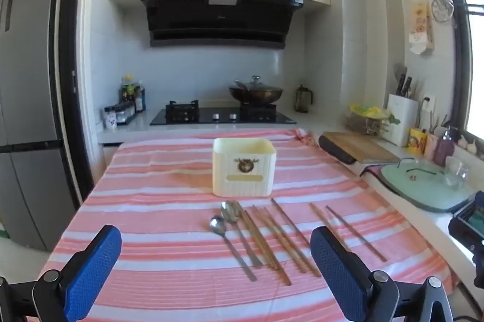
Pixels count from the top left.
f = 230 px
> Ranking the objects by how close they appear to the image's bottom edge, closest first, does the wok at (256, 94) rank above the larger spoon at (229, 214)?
no
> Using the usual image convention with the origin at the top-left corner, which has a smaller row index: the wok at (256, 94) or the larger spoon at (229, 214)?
the wok
